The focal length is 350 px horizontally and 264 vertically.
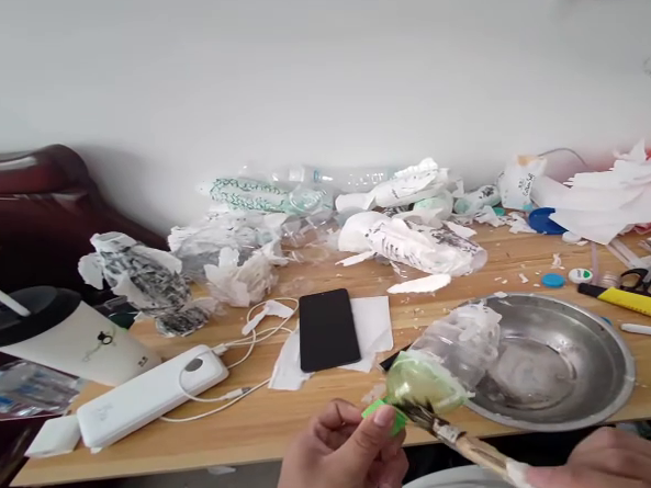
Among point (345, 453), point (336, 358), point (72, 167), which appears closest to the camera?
point (345, 453)

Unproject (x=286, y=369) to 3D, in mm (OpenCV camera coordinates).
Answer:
(-47, 208, 444)

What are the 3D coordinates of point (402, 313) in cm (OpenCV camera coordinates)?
(10.8, 13.2, 47.6)

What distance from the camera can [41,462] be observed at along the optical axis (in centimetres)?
42.9

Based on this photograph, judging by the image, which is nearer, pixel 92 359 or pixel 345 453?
pixel 345 453

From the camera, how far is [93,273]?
47.7 cm

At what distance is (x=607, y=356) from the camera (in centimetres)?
29.5

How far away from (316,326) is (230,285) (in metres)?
0.148

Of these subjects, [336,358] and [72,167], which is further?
[72,167]

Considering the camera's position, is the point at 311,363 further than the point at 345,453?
Yes

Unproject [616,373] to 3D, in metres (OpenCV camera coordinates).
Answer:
(0.277, 0.166, 0.271)

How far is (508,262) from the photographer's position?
506 mm

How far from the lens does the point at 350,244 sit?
0.501 meters

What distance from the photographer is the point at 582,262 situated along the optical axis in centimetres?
46.2

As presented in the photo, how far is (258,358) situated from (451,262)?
30.2 cm

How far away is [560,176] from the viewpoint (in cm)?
62.6

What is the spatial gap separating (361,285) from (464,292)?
0.163 m

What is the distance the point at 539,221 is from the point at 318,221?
41.7 centimetres

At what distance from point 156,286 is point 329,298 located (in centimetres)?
21.5

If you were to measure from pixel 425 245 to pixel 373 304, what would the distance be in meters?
0.187

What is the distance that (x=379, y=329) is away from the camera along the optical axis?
460mm

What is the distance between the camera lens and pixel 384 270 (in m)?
0.580

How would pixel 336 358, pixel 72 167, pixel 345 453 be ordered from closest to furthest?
1. pixel 345 453
2. pixel 336 358
3. pixel 72 167
